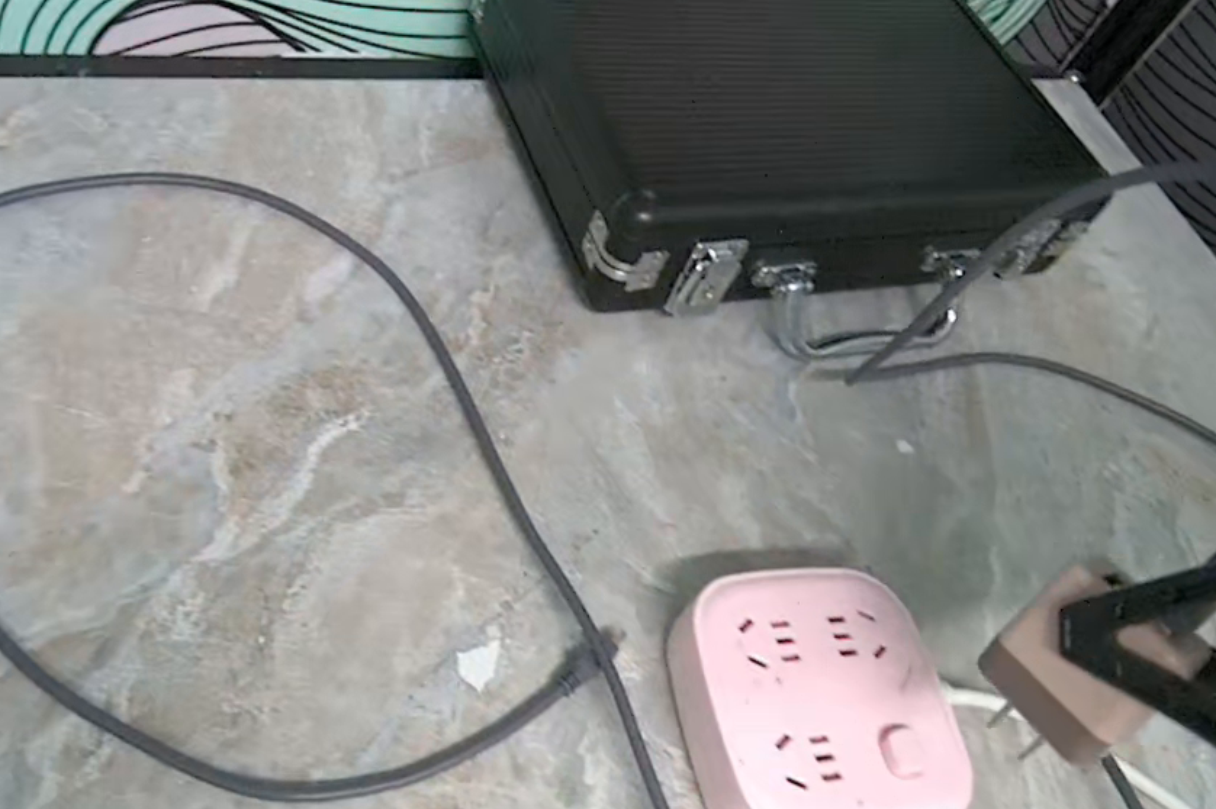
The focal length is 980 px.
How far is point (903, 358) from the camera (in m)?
0.50
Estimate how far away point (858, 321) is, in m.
0.50
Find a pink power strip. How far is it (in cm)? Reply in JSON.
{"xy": [833, 772], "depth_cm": 33.8}
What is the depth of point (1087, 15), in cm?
70.3
